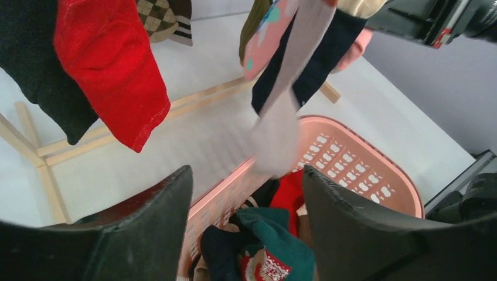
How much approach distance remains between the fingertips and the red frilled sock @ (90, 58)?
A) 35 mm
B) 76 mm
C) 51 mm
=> B)
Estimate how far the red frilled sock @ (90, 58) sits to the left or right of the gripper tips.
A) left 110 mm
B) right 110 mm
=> A)
